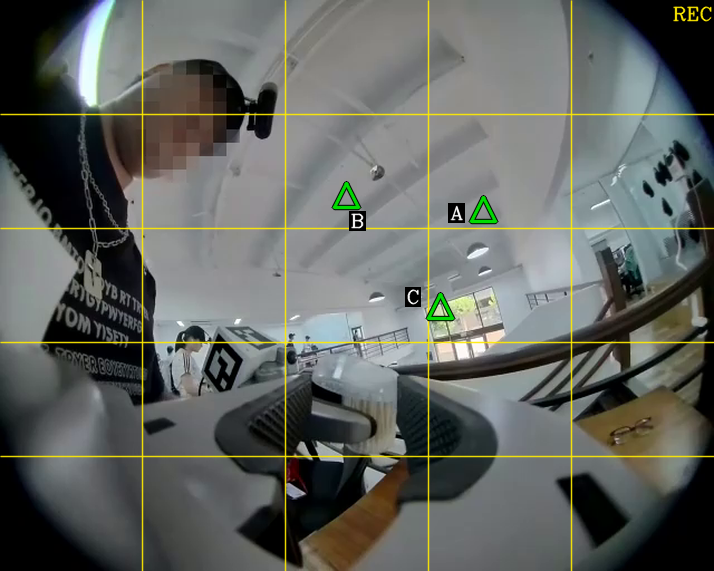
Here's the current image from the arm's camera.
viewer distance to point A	3.64 m
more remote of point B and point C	point C
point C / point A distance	3.74 m
